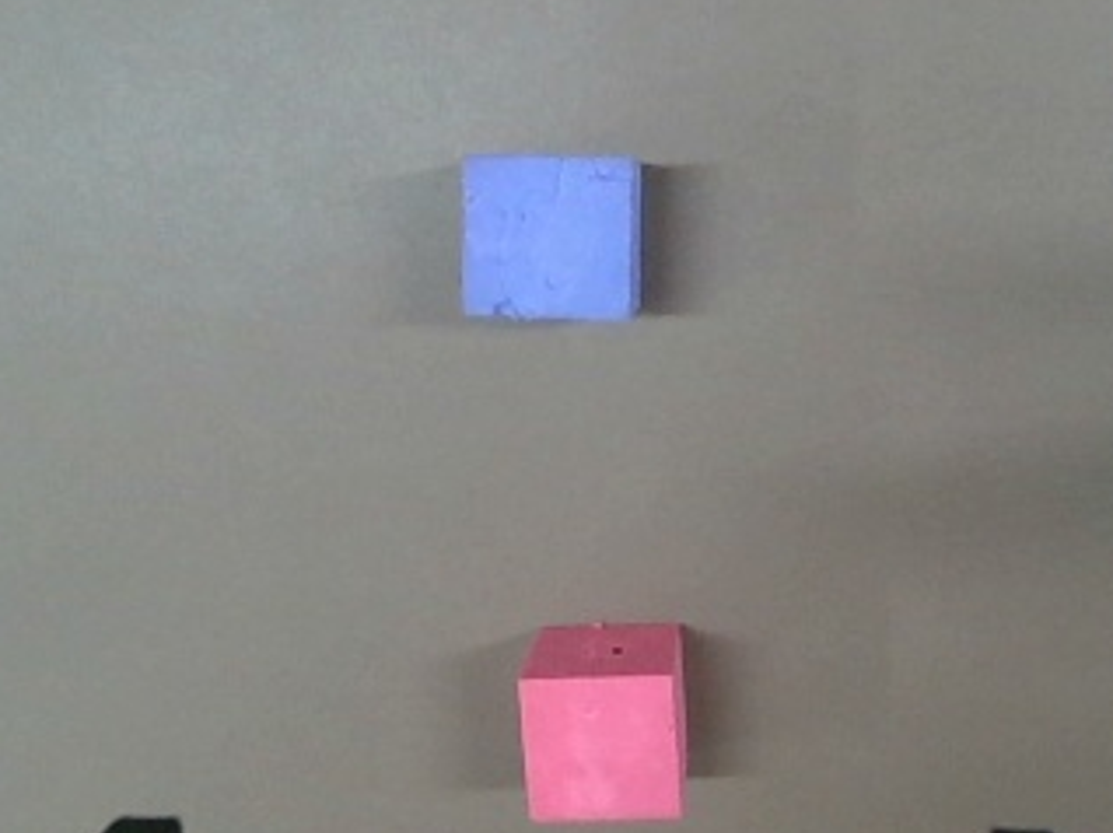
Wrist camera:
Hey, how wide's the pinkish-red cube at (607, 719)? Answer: Roughly 6 centimetres.
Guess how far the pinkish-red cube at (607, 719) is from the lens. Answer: The pinkish-red cube at (607, 719) sits about 52 centimetres away.
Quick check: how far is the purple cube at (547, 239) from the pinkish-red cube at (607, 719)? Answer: approx 18 centimetres
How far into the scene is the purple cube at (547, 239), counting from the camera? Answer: Close to 49 centimetres.
